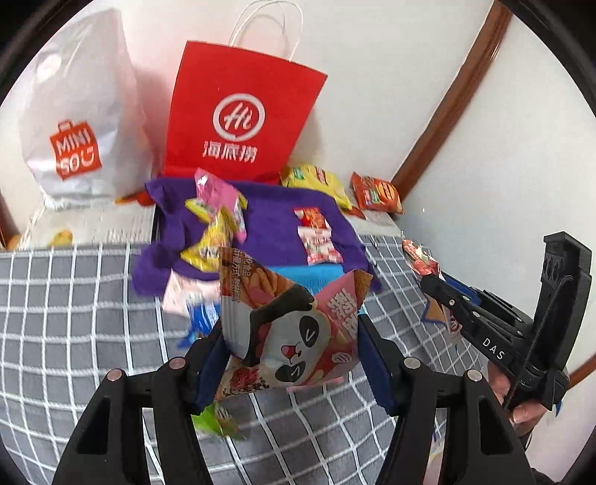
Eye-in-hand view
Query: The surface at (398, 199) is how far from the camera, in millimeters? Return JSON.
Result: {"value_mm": 654}
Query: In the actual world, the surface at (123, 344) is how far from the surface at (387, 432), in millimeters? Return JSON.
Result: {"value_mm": 339}
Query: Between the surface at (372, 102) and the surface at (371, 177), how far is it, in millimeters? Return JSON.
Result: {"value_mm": 236}
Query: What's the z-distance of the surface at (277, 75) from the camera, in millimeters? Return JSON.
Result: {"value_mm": 263}
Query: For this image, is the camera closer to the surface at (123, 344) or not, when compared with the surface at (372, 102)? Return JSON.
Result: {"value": true}
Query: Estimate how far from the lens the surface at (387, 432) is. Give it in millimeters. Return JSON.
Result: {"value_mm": 220}
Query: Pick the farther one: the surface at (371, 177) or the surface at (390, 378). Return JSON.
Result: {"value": "surface at (371, 177)"}
